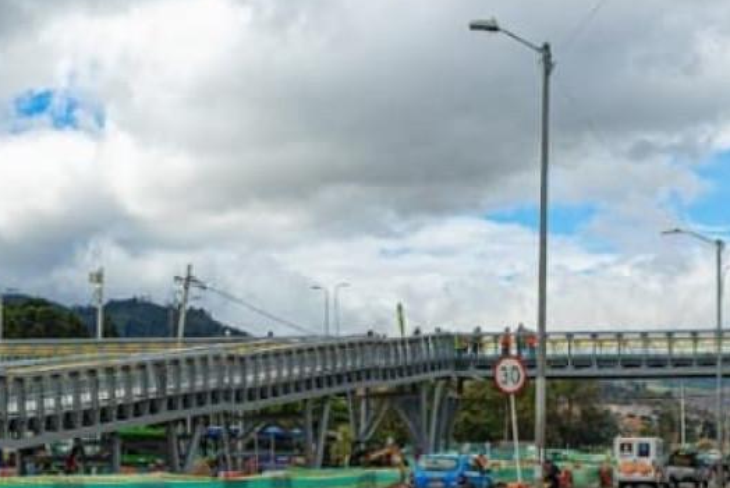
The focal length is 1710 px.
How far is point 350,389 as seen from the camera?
253 feet

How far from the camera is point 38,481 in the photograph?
41.8m

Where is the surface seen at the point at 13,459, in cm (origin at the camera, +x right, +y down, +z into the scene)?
(-1363, 835, 6558)

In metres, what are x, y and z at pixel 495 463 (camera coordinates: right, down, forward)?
(6.03, 10.21, 80.05)

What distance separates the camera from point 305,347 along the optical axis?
71873mm

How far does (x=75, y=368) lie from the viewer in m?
56.0

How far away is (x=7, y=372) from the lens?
53.5 meters

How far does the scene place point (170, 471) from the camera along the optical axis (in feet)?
228

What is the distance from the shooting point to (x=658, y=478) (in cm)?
8051

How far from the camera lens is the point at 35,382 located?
177ft

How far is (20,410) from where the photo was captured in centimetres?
5315

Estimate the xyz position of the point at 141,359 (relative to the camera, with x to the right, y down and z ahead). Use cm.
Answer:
(-782, 402, 5937)
